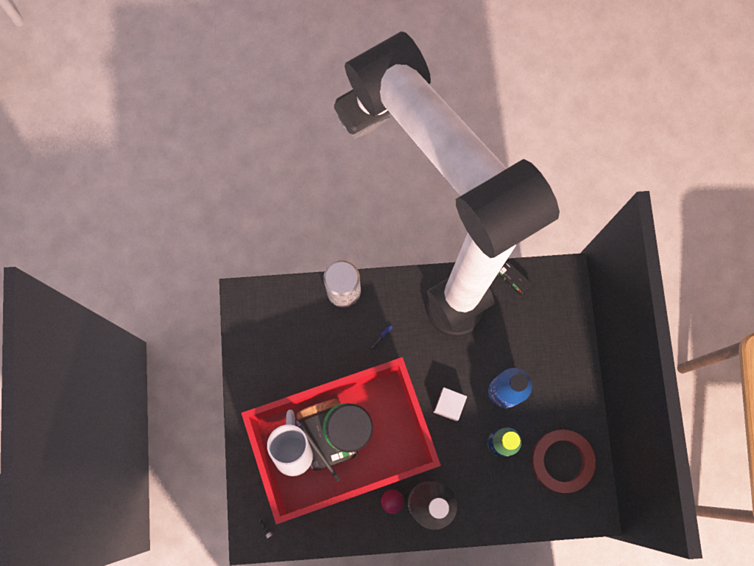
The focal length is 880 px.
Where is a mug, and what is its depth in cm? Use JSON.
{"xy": [290, 448], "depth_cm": 157.3}
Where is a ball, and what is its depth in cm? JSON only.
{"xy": [392, 501], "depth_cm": 159.1}
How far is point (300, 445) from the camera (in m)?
1.57
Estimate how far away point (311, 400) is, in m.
1.65
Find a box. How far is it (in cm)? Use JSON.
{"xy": [514, 278], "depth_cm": 170.0}
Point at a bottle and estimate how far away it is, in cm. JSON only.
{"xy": [432, 505], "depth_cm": 133.9}
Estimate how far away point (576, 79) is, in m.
2.62
